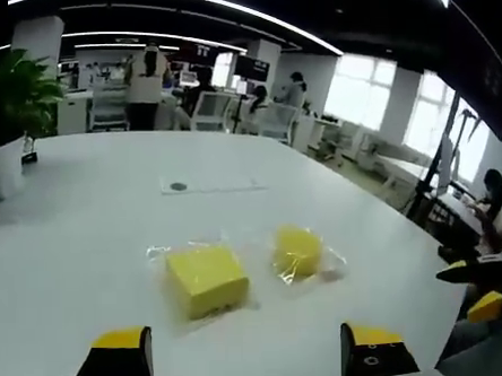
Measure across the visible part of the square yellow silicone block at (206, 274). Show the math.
Physical span ≈ 9.1 cm
Opposite edges: (197, 245), (219, 311)
Span in the image = √((219 − 197)² + (311 − 245)²) = 70 px
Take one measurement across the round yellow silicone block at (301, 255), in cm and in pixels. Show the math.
Physical span ≈ 7.6 cm
Opposite edges: (274, 252), (320, 258)
Span in the image = √((320 − 274)² + (258 − 252)²) = 46 px
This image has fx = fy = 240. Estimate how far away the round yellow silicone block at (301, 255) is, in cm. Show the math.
Distance from the camera = focal length × physical span ÷ span in the image = 240 × 7.6 ÷ 46 = 39.7 cm
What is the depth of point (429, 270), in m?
0.455
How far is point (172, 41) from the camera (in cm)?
487.4
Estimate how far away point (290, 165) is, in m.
0.901
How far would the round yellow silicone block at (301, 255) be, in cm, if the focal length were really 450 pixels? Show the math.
Distance from the camera = focal length × physical span ÷ span in the image = 450 × 7.6 ÷ 46 = 74.3 cm
